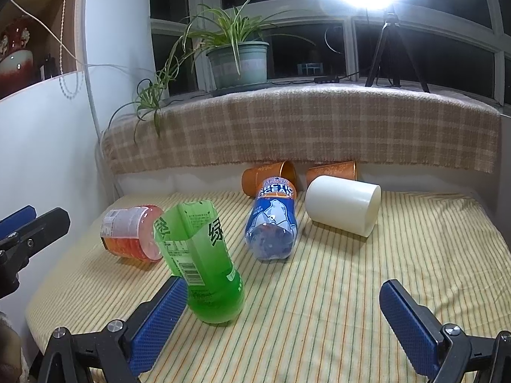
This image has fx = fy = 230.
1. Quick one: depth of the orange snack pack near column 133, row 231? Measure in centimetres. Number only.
26.7
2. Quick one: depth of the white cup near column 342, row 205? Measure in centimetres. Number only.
30.3
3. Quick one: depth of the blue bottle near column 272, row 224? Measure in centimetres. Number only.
27.0
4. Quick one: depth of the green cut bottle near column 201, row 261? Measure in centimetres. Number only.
17.7
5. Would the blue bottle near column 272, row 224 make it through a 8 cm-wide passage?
yep
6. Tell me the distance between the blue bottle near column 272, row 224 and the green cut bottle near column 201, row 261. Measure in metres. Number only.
0.111
